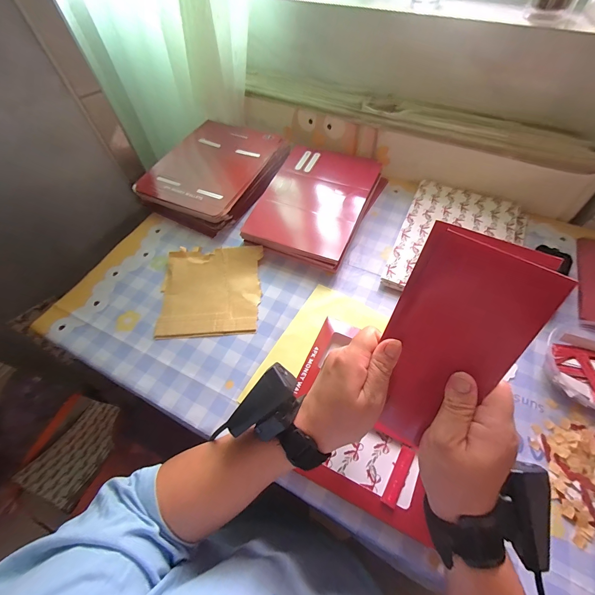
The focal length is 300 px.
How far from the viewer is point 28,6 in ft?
1.326

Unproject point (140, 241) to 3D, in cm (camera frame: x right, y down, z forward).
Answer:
(-28.3, -10.2, 53.4)

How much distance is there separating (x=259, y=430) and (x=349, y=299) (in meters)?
0.254

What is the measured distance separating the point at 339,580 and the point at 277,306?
347 mm

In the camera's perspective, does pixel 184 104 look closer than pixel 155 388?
No

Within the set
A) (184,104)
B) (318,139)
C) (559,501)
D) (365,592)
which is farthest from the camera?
(184,104)

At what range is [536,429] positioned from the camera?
0.351 m

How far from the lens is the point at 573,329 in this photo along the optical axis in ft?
1.394

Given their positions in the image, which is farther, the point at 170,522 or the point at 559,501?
the point at 559,501

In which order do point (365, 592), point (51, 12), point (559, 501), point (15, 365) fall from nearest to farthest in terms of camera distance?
point (559, 501) → point (365, 592) → point (51, 12) → point (15, 365)

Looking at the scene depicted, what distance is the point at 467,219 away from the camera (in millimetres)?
520

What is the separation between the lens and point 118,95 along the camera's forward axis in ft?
3.575

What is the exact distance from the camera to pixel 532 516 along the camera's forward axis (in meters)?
0.231

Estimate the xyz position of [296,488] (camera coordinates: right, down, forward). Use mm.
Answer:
(-1, 216, 332)

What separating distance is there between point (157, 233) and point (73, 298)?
172mm

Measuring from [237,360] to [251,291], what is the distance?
4.44 inches

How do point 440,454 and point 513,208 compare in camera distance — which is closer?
point 440,454

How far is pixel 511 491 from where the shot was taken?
0.237m

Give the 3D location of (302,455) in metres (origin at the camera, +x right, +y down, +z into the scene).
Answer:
(0.005, 0.138, 0.257)

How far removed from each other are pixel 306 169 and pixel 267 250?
0.192 metres

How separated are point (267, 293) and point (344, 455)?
24.9 centimetres

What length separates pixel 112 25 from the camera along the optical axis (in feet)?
2.089

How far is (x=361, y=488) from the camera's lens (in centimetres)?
31.4
